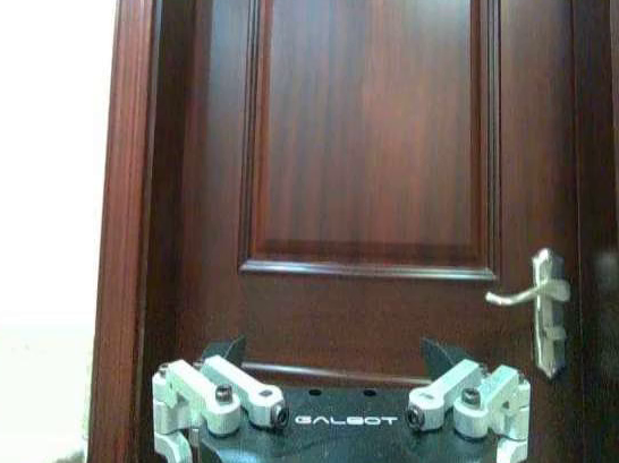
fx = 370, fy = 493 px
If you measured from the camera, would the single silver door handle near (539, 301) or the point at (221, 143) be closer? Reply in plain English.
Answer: That would be the single silver door handle near (539, 301).
